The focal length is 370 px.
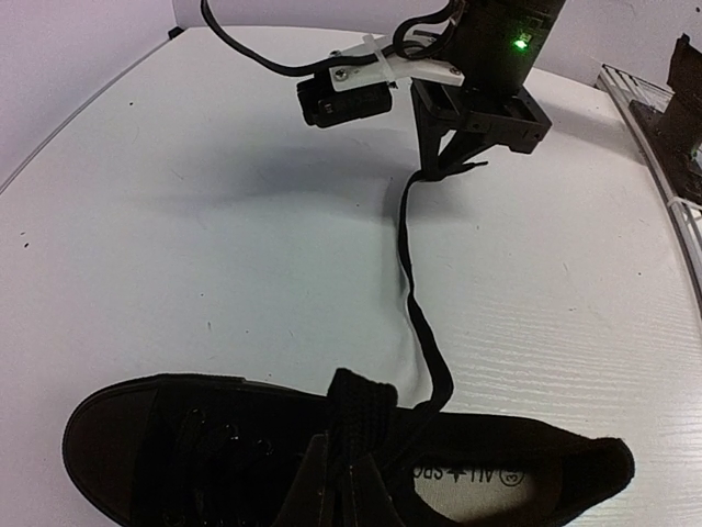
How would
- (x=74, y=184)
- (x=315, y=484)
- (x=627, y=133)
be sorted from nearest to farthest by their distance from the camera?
(x=315, y=484) < (x=74, y=184) < (x=627, y=133)

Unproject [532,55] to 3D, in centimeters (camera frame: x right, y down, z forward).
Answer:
(10.8, -11.4, 17.2)

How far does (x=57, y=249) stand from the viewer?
248 millimetres

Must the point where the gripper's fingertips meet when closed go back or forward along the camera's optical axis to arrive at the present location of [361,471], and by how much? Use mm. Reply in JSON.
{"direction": "back", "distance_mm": 22}

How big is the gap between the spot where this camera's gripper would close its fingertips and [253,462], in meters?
0.058

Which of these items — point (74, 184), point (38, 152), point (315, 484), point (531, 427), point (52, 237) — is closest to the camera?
point (315, 484)

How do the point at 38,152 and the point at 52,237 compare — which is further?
the point at 38,152

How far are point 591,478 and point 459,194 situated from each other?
221mm

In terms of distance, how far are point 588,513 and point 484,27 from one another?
10.73 inches

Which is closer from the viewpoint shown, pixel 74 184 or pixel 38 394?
pixel 38 394

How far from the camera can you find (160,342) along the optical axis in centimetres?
20.6

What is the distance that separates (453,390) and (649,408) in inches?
5.70

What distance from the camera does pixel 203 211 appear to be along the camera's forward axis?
270 millimetres

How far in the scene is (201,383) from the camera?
159 mm

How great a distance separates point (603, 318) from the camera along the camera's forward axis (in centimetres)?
21.5

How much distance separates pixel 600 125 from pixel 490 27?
319 mm

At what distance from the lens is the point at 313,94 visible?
0.197 metres

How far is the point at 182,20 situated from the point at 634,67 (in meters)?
0.793

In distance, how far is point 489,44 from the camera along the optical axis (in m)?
0.170

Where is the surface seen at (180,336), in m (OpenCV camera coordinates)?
(-0.098, 0.048, 0.209)

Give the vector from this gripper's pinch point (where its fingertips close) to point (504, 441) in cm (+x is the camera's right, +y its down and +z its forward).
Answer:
(7.0, 2.9, 4.5)

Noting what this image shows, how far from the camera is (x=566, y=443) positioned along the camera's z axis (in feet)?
0.420

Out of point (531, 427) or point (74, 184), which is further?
point (74, 184)

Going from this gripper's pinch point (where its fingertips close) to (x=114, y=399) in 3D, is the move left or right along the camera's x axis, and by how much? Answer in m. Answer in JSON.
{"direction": "left", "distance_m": 0.106}

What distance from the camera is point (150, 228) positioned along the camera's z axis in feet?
0.854

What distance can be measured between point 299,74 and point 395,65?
0.059 meters

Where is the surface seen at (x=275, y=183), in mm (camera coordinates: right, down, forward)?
(-52, -57, 287)
